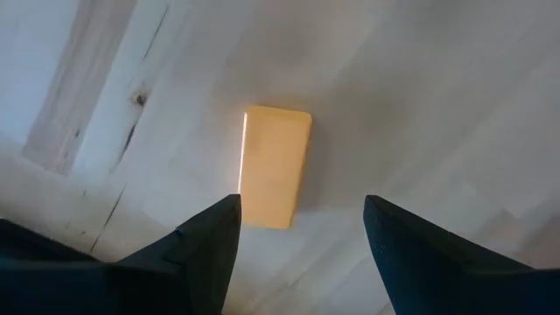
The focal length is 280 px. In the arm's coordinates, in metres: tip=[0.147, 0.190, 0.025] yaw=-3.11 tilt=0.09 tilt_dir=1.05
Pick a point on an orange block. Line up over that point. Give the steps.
Orange block: pixel (276, 128)
Spot straight below the gripper: (306, 175)
Offset right in the picture ≈ -0.013 m
Offset up in the picture ≈ 0.024 m
Picture right, in the arm's axes = (cos(yaw), sin(yaw)) = (cos(-3.11), sin(-3.11)) = (-1.000, -0.032)
Picture up, in the arm's axes = (-sin(yaw), cos(yaw)) = (0.032, -1.000)
Move = offset right × picture right + offset up × picture up = -0.013 × (-1.000, -0.032) + 0.024 × (0.032, -1.000) = (0.014, -0.024) m
New position = tip + move = (0.147, 0.190) + (0.014, -0.024) = (0.161, 0.166) m
Distance to move = √(0.014² + (-0.024)²) = 0.028 m
Lined up already (within 0.02 m)? 0.028 ≥ 0.02, so no
